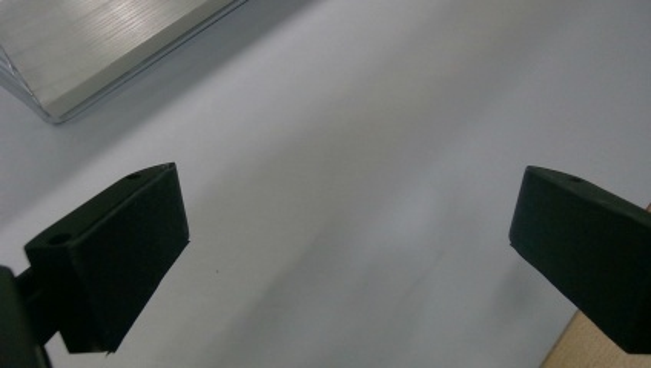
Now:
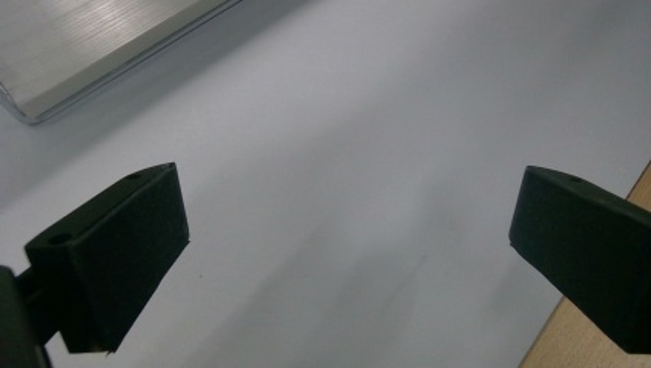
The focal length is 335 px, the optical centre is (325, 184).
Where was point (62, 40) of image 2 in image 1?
[82, 41]
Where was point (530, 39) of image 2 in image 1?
[553, 26]
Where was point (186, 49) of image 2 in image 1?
[201, 47]
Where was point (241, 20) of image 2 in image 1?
[255, 16]
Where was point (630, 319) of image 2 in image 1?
on the gripper
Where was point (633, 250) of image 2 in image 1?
on the gripper
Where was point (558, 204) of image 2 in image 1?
on the gripper
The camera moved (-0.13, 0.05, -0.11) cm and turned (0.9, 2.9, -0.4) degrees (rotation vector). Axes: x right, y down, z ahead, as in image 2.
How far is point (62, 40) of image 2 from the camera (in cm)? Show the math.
In image 1: (82, 41)
Lens distortion: small
With the camera's turn undone = (82, 41) rotated by (-0.9, -2.9, 0.4) degrees = (58, 40)
Shift in x = 58 - 62 = -4 px, too small to triangulate
Depth ≈ 20.4 cm
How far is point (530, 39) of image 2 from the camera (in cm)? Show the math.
In image 1: (553, 26)
Lens distortion: small
With the camera's turn undone = (553, 26) rotated by (-0.9, -2.9, 0.4) degrees = (529, 39)
Shift in x = 529 - 530 = -1 px, too small to triangulate
Depth ≈ 19.2 cm
